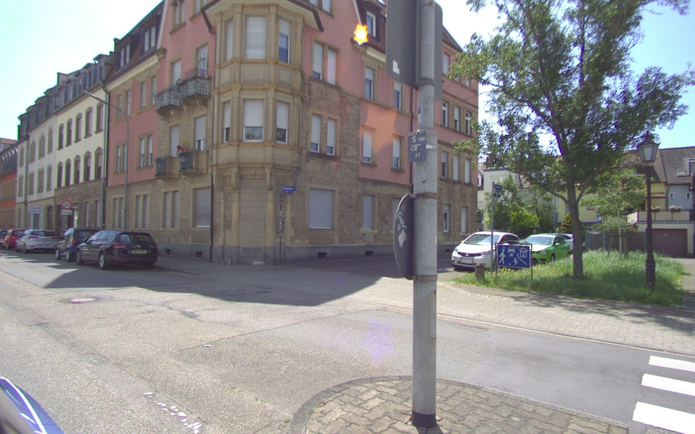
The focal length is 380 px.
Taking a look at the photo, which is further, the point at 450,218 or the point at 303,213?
the point at 450,218

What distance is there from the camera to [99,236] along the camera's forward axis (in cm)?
1467

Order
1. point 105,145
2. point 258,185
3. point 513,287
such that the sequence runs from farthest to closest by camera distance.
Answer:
point 105,145, point 258,185, point 513,287

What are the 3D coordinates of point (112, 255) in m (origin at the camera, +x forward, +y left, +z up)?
(13.36, 8.37, -1.35)

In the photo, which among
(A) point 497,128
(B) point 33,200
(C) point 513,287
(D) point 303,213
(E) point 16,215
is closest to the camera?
(C) point 513,287

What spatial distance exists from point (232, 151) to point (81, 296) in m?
8.73

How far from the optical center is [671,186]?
116 ft

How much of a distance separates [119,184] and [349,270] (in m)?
18.2

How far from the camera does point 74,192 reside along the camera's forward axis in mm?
29432

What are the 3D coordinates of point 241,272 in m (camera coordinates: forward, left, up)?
(13.64, 3.81, -1.94)

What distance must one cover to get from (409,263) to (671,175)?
1286 inches

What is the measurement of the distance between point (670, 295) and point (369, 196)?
43.5ft

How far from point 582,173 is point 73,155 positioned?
113 ft

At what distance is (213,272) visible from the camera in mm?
13610

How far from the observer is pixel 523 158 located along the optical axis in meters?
12.9

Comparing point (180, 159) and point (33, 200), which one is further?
point (33, 200)

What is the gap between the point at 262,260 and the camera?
1567 cm

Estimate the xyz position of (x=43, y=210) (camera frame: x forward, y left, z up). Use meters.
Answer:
(34.75, 28.33, 0.62)

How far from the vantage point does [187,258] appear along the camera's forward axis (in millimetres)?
17965

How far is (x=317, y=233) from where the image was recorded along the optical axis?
17580 mm

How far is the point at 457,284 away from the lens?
11.0 m

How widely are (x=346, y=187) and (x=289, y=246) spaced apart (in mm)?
4438

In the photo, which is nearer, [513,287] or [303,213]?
[513,287]
